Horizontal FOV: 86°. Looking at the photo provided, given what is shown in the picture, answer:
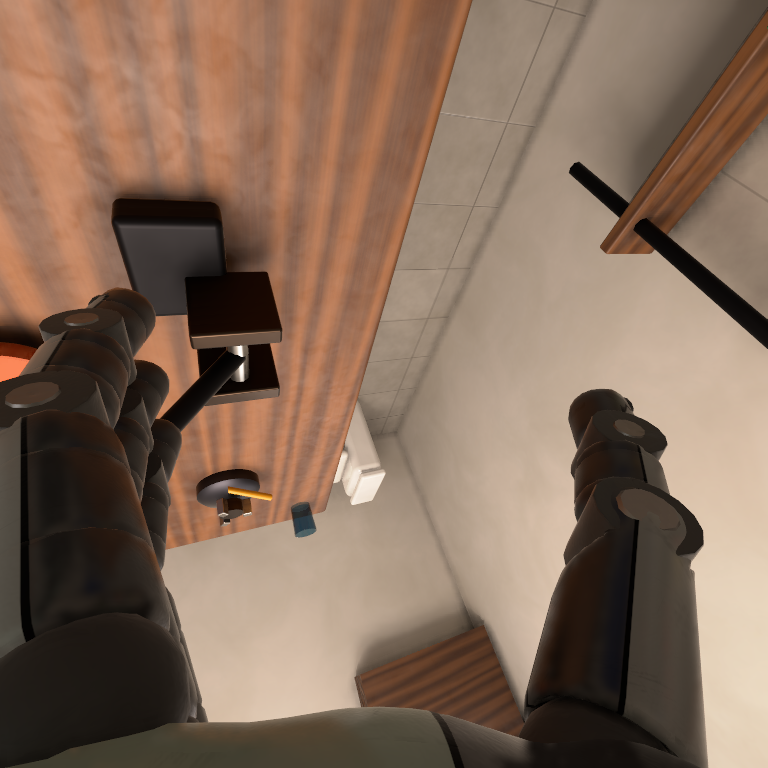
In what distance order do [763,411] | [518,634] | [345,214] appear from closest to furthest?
[345,214] → [763,411] → [518,634]

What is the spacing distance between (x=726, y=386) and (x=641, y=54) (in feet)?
2.922

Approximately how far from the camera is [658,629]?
0.208 ft

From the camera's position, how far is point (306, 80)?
16.42 inches

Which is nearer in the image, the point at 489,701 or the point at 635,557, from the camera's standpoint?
the point at 635,557

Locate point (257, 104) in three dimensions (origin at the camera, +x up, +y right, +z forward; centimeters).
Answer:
(28.8, -13.0, 42.0)

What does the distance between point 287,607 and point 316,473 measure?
1.357 m

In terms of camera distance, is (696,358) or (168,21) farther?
(696,358)

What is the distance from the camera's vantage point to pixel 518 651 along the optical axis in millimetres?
1900

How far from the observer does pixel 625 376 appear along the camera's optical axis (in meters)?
1.228

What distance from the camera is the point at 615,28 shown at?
3.706 feet

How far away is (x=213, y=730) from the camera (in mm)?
34

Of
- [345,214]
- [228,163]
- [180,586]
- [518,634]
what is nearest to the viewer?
[228,163]

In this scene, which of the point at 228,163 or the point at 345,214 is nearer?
the point at 228,163

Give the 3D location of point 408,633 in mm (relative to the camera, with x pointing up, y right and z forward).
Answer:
(-1328, 130, 2171)

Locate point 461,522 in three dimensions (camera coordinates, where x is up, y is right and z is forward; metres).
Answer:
(-0.763, 0.427, 2.246)

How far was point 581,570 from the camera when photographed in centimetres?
7.6

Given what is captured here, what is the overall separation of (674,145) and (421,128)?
2.092 ft

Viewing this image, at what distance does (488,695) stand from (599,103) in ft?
7.931

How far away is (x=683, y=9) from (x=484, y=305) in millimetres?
1043

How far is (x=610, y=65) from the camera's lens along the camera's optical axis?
1.155 meters

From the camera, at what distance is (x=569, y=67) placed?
1278mm

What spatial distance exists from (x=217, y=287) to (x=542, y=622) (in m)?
1.874
